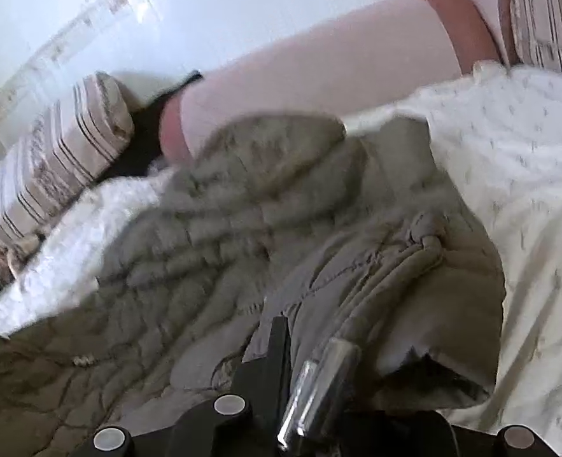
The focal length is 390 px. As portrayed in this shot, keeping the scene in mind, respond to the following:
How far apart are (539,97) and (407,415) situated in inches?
24.83

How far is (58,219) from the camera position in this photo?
97.6cm

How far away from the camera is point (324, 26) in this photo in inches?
32.42

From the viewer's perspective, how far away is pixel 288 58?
0.805m

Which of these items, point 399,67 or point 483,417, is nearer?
point 483,417

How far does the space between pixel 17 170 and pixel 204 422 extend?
3.901 feet

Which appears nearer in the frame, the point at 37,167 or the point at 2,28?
the point at 37,167

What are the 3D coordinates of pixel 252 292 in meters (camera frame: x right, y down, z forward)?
(-0.028, 0.061, 0.369)

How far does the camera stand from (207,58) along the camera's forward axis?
105.9cm

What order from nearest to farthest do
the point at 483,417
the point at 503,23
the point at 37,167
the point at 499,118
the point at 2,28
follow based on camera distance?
the point at 483,417 < the point at 499,118 < the point at 503,23 < the point at 37,167 < the point at 2,28

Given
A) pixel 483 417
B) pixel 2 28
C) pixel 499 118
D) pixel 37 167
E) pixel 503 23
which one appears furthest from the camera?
pixel 2 28

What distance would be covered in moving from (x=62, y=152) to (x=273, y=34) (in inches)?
25.93

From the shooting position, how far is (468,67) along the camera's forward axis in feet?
2.261

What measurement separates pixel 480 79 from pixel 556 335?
60.9 centimetres

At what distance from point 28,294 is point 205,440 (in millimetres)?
927

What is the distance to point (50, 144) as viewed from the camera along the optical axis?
91.8 cm

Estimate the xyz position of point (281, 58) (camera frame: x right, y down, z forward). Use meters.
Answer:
(-0.003, -0.376, 0.813)

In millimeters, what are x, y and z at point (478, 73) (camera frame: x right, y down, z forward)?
(384, -307, 658)

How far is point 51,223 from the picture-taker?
97.3 cm

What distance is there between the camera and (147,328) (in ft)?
1.267

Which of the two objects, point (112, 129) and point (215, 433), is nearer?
point (215, 433)

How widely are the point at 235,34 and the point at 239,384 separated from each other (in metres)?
1.103

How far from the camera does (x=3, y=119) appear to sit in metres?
1.245
